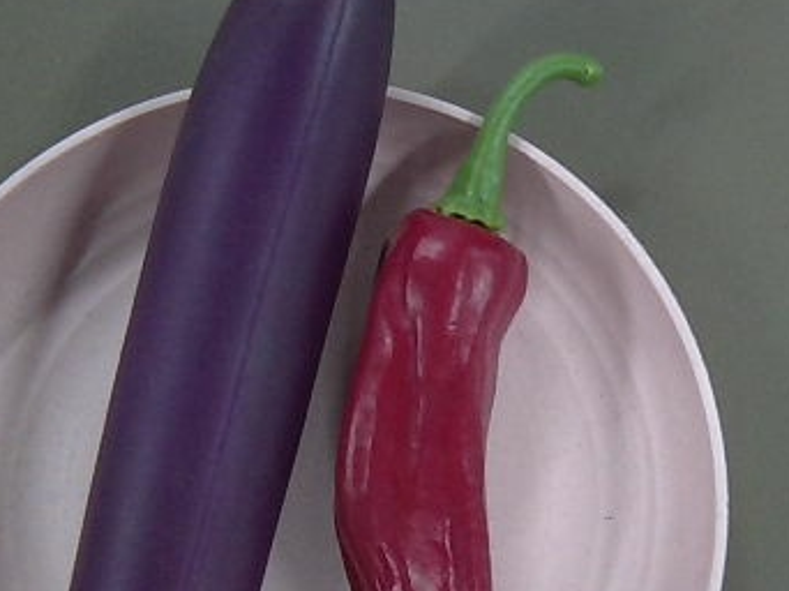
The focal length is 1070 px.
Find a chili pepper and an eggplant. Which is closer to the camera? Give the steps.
Chili pepper: at (448, 282), depth ≈ 23.5 cm
Eggplant: at (275, 144), depth ≈ 21.4 cm
Compare the depths: 21.4 < 23.5
Closer to the camera: eggplant
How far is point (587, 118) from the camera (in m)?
0.286
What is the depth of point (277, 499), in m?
0.226
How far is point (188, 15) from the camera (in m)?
0.283
